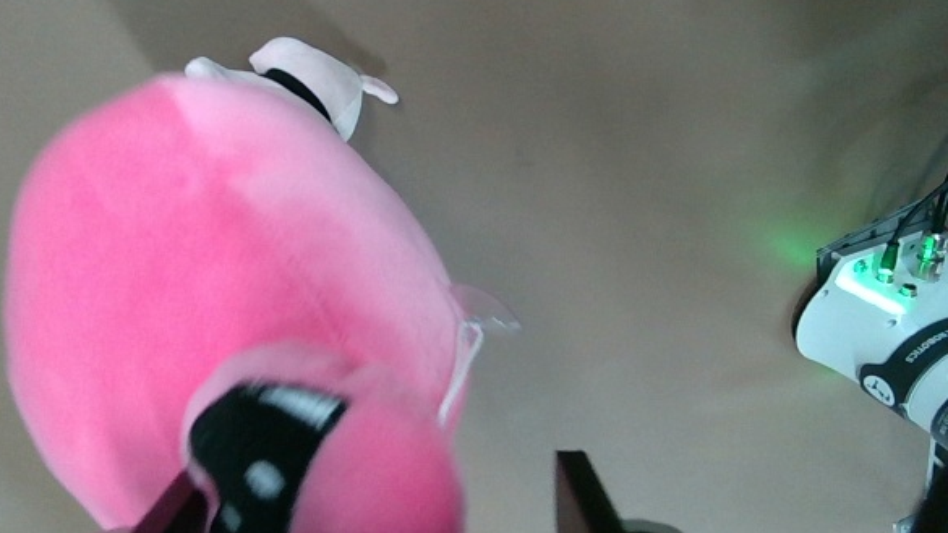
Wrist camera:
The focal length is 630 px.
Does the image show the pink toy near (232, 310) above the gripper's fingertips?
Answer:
Yes.
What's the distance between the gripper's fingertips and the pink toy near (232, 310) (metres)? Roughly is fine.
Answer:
About 0.06 m.
